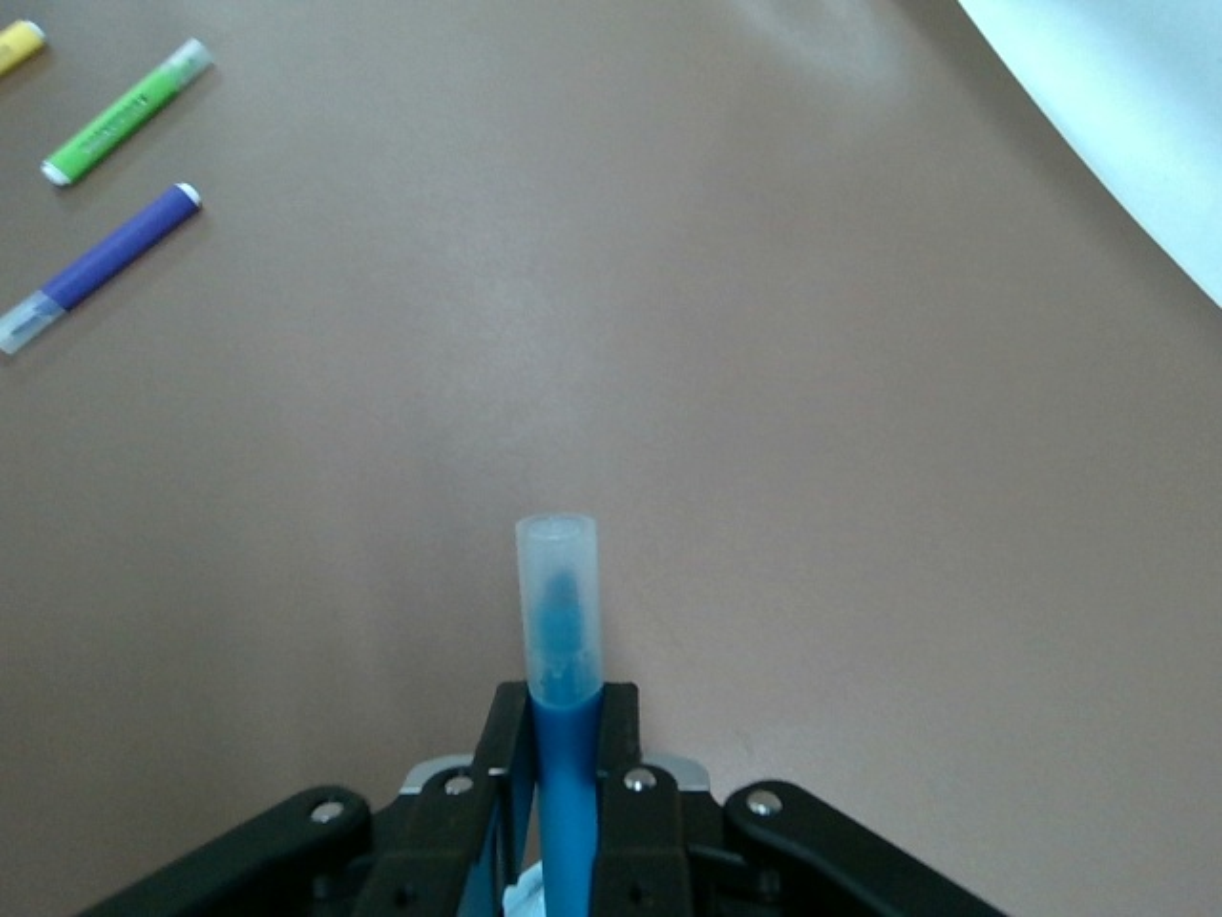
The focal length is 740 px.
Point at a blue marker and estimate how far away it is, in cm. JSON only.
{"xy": [558, 545], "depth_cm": 13.8}
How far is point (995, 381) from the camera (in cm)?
35.5
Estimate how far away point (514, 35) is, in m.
0.487
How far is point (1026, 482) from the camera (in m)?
0.330
